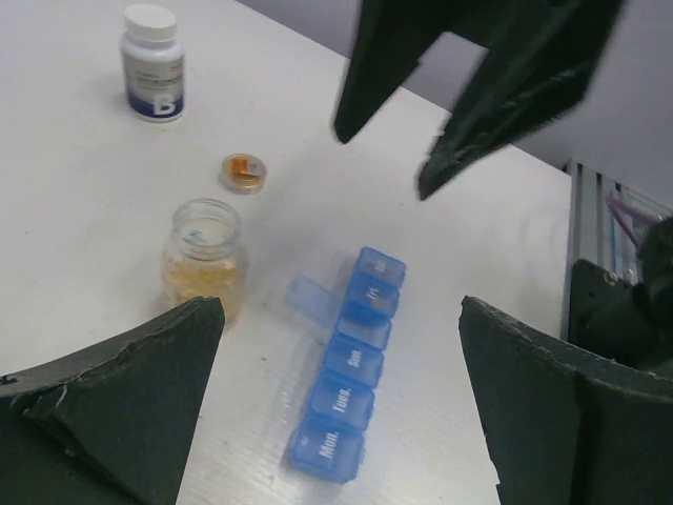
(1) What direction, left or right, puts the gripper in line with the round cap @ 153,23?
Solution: left
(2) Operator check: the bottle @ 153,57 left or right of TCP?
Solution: left
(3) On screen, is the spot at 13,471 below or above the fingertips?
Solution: below
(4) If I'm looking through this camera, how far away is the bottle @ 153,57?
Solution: roughly 33.9 cm
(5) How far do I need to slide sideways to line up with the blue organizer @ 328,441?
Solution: 0.5 cm to the left
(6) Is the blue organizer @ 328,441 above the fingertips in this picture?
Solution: no
